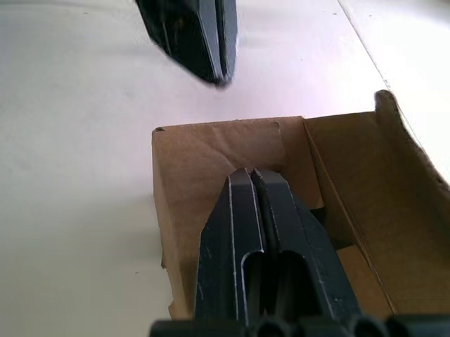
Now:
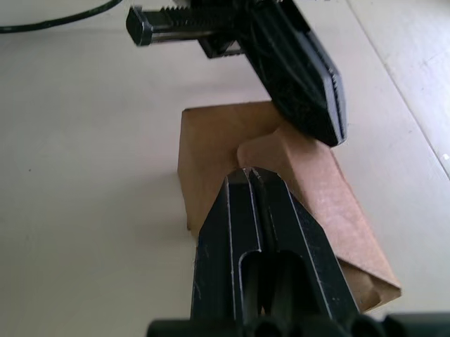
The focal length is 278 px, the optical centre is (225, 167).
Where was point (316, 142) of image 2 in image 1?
moved
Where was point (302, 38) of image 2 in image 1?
moved
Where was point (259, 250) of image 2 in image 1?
on the gripper
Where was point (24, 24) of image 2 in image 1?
out of view
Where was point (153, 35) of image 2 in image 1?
moved
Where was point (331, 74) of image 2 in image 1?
moved
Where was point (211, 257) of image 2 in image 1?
on the gripper
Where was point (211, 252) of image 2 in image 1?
on the gripper
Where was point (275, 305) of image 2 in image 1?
on the gripper
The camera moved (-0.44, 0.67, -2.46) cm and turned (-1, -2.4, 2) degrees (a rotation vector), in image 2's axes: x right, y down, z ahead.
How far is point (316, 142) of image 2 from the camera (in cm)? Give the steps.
Same point in image 1: it moved, so can't triangulate
Estimated depth ≈ 12.8 cm
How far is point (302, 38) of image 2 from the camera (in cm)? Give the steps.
Same point in image 1: it moved, so can't triangulate
Estimated depth ≈ 11.9 cm
